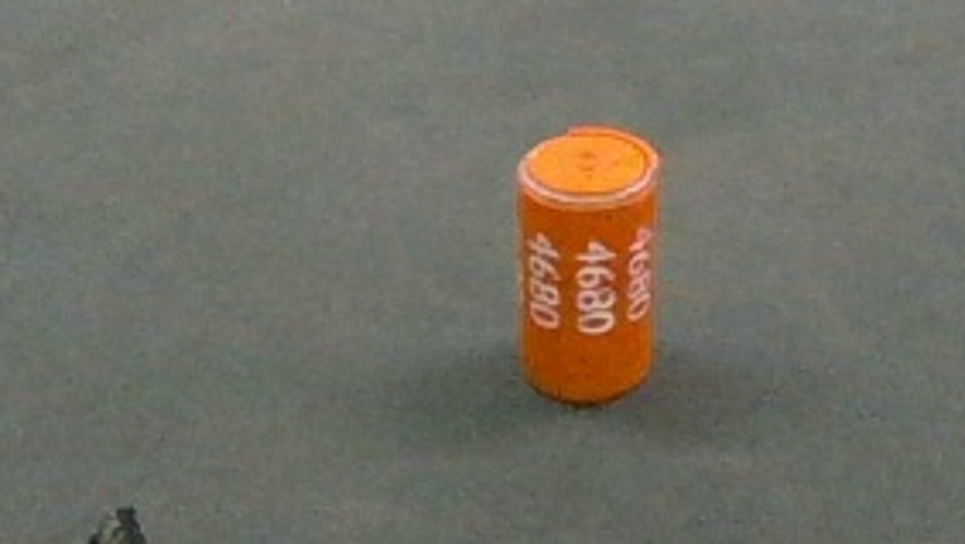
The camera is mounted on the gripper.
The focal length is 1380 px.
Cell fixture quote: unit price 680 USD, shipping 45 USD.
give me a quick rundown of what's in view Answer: An orange cylinder with 4680 printed on it in white several times stands upright on a plain grey surface, right of centre. A small dark object pokes in at the bottom left edge. The rest of the surface is empty.
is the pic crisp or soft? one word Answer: Soft
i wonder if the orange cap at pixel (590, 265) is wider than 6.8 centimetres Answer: Nope.
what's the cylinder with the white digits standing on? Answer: It's standing upright on a plain grey surface.
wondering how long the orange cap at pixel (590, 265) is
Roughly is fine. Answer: 9 centimetres.
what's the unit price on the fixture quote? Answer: The unit price is 680 USD.
